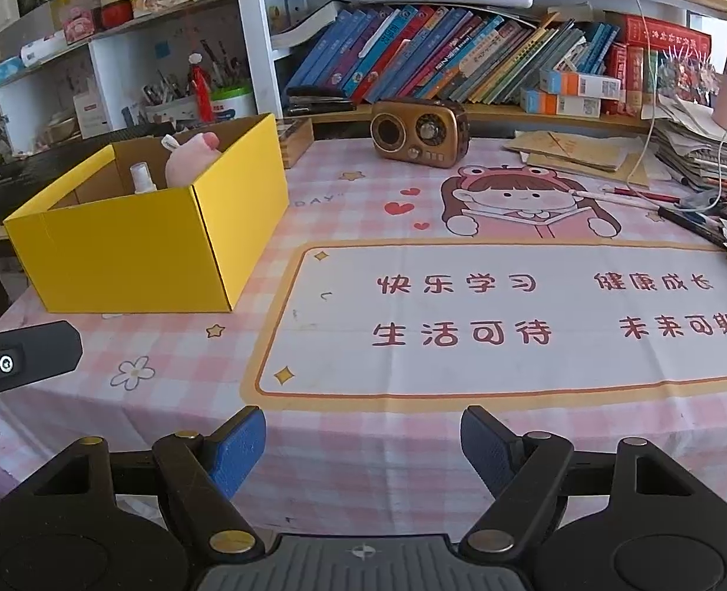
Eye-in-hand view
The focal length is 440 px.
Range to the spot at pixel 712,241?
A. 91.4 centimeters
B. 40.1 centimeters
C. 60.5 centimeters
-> B.
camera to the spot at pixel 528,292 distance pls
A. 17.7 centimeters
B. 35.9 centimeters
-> B.
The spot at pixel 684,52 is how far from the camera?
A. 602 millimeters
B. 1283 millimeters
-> A.
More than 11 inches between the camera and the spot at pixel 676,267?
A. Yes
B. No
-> A.
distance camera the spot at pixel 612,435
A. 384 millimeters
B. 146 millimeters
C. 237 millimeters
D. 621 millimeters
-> C.
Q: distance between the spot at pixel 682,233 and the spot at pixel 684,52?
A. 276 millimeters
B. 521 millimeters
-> B.
